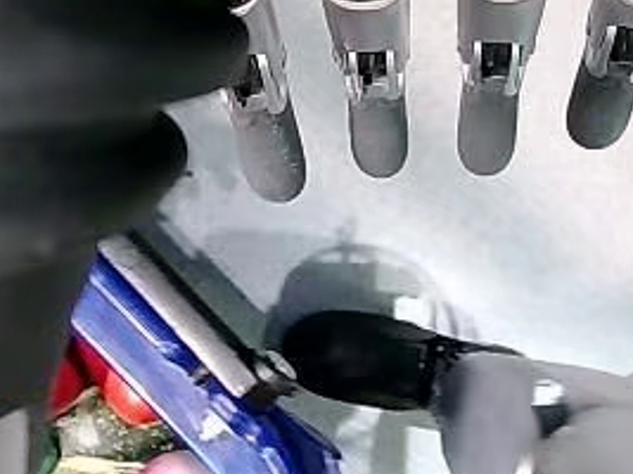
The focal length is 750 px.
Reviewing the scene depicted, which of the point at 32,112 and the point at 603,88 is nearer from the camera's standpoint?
the point at 32,112

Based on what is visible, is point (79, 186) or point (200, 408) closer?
point (79, 186)

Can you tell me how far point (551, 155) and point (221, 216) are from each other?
0.902 feet

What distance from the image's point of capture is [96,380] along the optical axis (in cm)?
42.5

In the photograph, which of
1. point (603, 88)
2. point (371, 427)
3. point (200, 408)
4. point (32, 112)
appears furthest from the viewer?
point (371, 427)

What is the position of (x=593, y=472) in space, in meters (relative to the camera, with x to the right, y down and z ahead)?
(0.071, 0.061, 0.181)

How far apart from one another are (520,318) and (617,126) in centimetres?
45.1

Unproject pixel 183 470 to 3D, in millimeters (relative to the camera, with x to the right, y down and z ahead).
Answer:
(-73, 127, 409)

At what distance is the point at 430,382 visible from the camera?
0.524 meters

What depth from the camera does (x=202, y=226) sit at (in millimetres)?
623

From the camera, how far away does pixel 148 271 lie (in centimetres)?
25.7

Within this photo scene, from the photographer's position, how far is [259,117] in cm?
15.8

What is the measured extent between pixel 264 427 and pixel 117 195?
20.2 cm

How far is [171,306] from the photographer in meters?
0.253

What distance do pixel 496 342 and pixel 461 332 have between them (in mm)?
31

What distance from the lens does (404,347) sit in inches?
20.90

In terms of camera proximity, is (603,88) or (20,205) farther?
(603,88)

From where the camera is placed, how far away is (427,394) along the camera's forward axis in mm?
528

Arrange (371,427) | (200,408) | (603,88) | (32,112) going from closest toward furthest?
(32,112) < (603,88) < (200,408) < (371,427)

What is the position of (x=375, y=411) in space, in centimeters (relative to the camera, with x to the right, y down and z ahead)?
(4.6, 13.9, 58.6)

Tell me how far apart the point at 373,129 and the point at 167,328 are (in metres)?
0.107

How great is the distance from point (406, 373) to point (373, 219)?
14.7 centimetres

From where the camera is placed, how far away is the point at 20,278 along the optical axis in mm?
52
